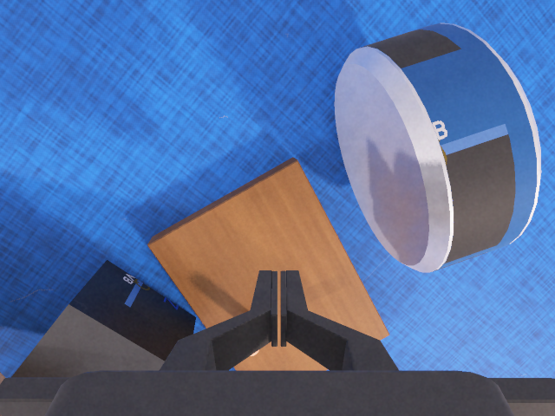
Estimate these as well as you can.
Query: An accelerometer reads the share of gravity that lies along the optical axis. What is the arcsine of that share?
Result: 74°
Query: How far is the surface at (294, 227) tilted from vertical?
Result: 90°
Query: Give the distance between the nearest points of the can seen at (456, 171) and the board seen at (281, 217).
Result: 15 millimeters
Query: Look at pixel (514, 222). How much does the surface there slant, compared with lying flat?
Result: 26°
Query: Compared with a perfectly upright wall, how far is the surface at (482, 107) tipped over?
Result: 66°
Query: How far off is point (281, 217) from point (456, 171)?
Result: 87 millimeters
